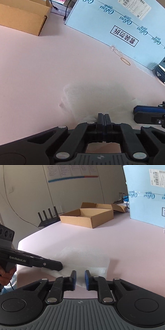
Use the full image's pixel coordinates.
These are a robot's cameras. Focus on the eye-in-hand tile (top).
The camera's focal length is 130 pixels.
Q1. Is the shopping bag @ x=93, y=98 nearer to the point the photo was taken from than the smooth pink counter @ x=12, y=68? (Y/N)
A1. N

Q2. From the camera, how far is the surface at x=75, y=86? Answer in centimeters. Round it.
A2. Roughly 21cm

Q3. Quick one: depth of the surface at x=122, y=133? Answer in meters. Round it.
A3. Roughly 0.09m

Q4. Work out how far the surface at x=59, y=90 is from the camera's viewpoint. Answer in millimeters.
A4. Roughly 181mm

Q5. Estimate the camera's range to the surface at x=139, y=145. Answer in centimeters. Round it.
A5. Roughly 6cm

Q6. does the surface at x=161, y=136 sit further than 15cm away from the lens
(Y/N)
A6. N

